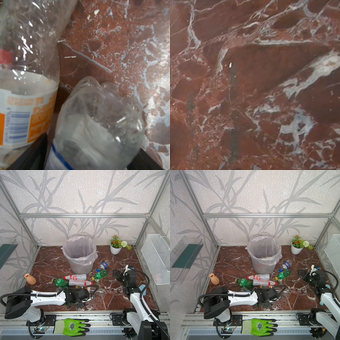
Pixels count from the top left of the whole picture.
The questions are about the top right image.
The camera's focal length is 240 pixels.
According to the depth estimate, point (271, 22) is 284 millimeters from the camera.
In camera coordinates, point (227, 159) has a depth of 222 millimeters.
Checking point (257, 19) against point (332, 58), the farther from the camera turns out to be point (257, 19).
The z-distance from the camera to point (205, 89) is 267 millimeters.
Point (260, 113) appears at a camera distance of 238 millimeters.
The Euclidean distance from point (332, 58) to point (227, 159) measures 119 millimeters.
